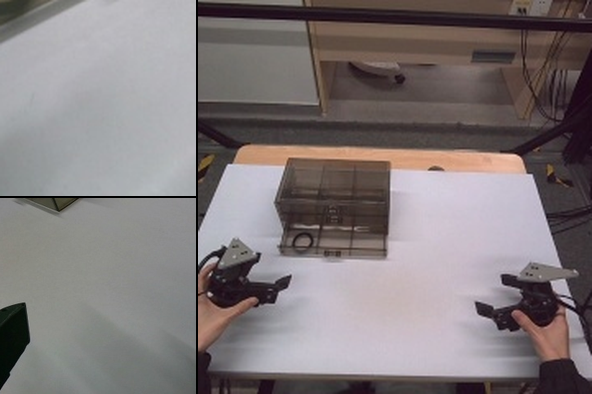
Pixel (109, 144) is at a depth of 153mm.
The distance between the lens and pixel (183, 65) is 179mm.
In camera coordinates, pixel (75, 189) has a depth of 142mm.
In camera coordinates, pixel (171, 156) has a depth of 157mm.
